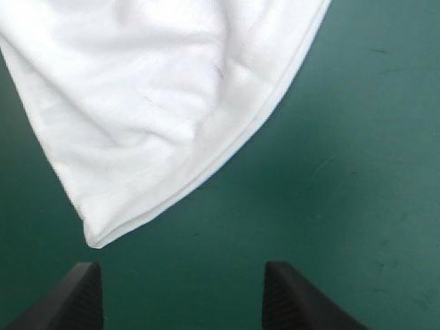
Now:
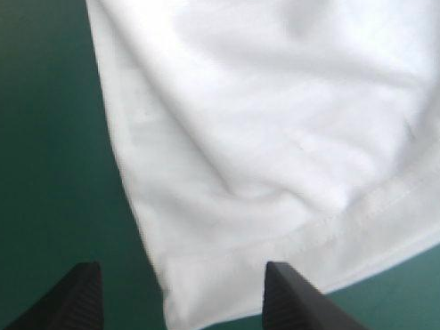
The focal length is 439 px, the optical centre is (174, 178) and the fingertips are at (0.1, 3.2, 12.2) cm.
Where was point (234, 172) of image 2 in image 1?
[108, 125]
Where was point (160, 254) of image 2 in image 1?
[77, 197]
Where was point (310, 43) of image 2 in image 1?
[128, 26]
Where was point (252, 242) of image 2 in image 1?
[139, 175]
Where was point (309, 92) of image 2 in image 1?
[147, 61]
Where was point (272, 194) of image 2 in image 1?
[142, 138]
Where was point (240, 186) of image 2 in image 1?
[119, 136]
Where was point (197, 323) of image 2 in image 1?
[107, 236]
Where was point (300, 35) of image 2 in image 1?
[123, 23]
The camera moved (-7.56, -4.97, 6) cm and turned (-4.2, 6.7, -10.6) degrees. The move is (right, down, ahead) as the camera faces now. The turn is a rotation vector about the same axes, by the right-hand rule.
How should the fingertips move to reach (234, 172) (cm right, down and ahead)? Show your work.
Same point in image 1: (108, 125)
Lens distortion: small
Corrected for the turn = (108, 125) rotated by (4.2, -6.7, 10.6) degrees = (68, 74)
Shift in x = 68 - 234 = -166 px
Pixels from centre = 68 - 174 = -106 px
Depth = (focal length * move right - pixels from centre * move ahead) / shift = (439 * (-7.56) - (-106) * 6) / (-166) = (-3318.84 - (-636)) / (-166) = -2682.84 / (-166) = 16.2 cm
Right of the camera = (x - centre x) * depth / focal length = (234 - 174) * 16.2 / 439 = 2.2 cm
Down from the camera = (y - centre y) * depth / focal length = (172 - 178) * 16.2 / 439 = -0.2 cm
From the fingertips = (right, down, depth) - fingertips = (2.2, -0.2, 16.2) - (0.1, 3.2, 12.2) = (2.1, -3.4, 4.0) cm
Would closing now pinch that exact spot? no
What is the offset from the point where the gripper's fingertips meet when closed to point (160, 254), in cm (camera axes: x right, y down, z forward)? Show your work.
Same point in image 1: (77, 197)
Lens distortion: small
Corrected for the turn = (77, 197) rotated by (4.2, -6.7, 10.6) degrees = (23, 141)
Shift in x = 23 - 160 = -137 px
Pixels from centre = 23 - 174 = -151 px
Depth = (focal length * move right - pixels from centre * move ahead) / shift = (439 * (-7.56) - (-151) * 6) / (-137) = (-3318.84 - (-906)) / (-137) = -2412.84 / (-137) = 17.6 cm
Right of the camera = (x - centre x) * depth / focal length = (160 - 174) * 17.6 / 439 = -0.6 cm
Down from the camera = (y - centre y) * depth / focal length = (254 - 178) * 17.6 / 439 = 3.0 cm
From the fingertips = (right, down, depth) - fingertips = (-0.6, 3.0, 17.6) - (0.1, 3.2, 12.2) = (-0.7, -0.2, 5.4) cm
Would closing now pinch that exact spot? no
